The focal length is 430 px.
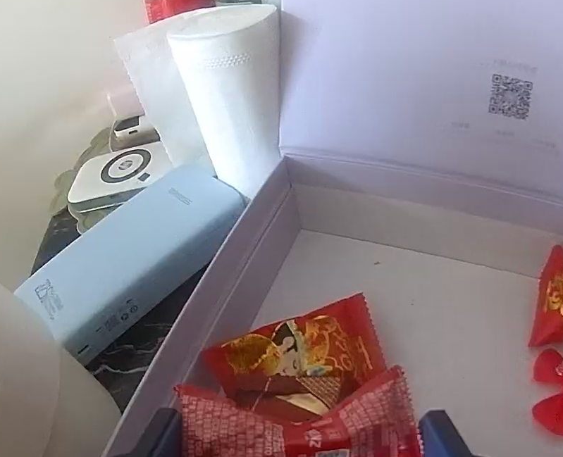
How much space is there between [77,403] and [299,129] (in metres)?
0.164

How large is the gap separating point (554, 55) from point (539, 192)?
0.218 ft

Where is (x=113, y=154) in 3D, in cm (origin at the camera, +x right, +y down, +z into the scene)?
(-13.7, -6.4, 33.4)

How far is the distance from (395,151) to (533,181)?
6.8cm

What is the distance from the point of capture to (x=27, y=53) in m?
0.344

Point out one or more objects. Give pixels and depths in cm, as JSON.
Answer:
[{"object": "glossy candy wrappers", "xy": [298, 353], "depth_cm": 17.4}, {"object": "crinkly red foil snack packet", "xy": [298, 452], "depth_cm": 9.9}, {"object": "lavender cardboard box", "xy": [205, 296], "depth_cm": 17.5}]

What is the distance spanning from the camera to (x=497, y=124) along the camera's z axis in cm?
17.6

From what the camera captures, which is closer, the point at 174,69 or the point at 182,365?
the point at 182,365

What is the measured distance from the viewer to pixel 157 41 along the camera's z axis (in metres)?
0.236

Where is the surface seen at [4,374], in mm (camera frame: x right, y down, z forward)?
(-78, 37, 98)

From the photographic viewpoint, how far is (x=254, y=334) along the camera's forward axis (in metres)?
0.183

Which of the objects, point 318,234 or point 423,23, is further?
point 318,234

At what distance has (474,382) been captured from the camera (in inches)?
6.92

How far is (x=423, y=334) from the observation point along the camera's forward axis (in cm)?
19.8

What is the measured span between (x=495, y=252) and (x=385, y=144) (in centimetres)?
8.3

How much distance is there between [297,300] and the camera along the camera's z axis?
0.224m

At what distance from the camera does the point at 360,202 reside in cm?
22.8

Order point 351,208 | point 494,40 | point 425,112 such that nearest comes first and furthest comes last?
1. point 494,40
2. point 425,112
3. point 351,208
